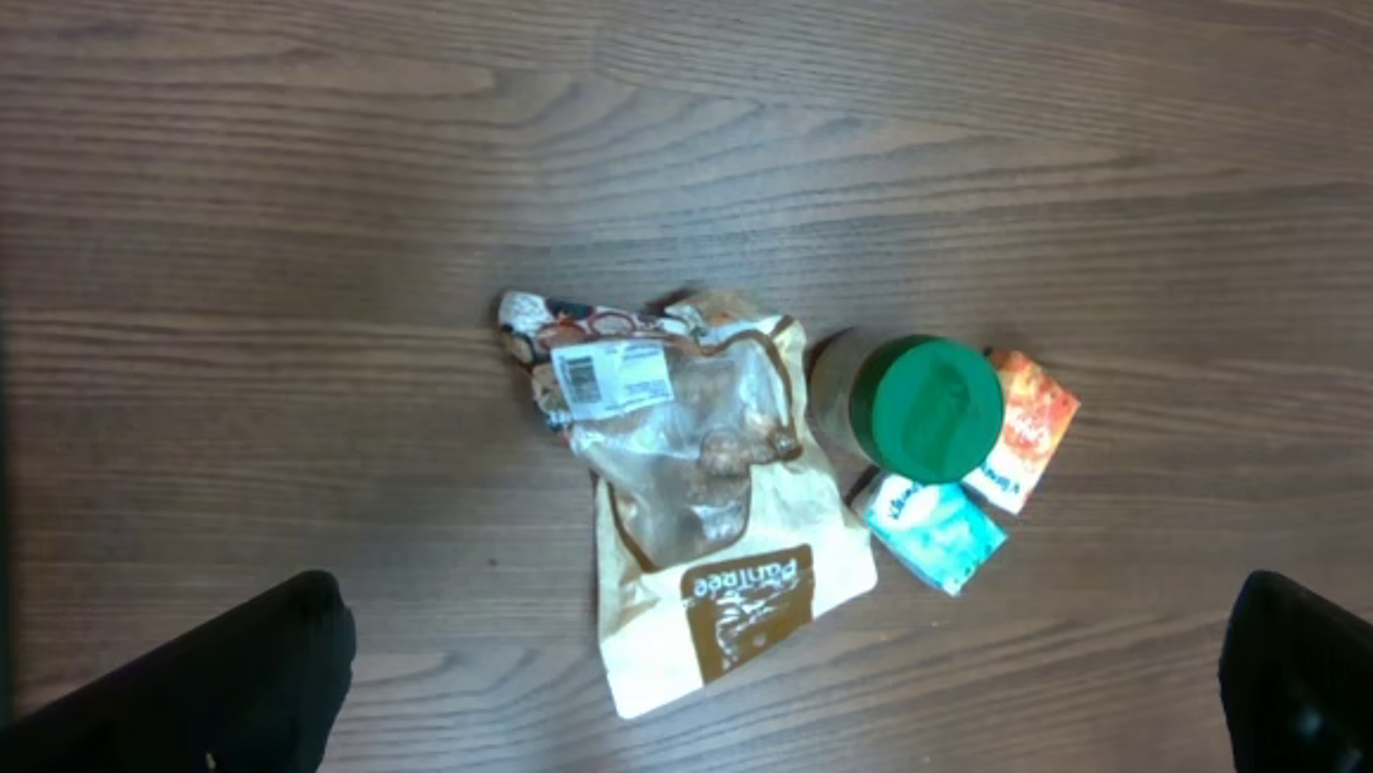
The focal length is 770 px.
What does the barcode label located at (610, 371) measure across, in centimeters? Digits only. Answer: 4.7
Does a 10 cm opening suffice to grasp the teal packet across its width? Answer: yes
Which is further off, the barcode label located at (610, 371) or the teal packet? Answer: teal packet
